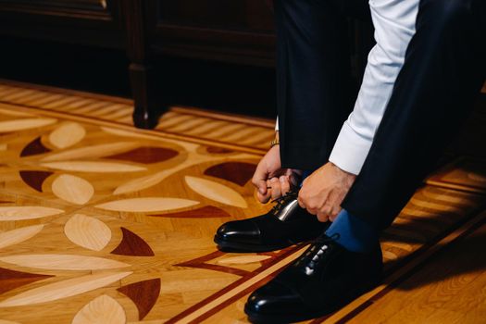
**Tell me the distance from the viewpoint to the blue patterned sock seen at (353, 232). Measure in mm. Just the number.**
2236

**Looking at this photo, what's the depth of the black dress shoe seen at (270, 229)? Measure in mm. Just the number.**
2497

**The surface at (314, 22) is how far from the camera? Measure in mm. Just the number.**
2431

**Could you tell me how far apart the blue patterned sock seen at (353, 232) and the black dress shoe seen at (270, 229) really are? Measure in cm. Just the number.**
30.2

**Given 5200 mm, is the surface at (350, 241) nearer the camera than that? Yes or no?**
Yes

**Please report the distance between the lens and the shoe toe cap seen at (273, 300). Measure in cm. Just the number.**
217.9

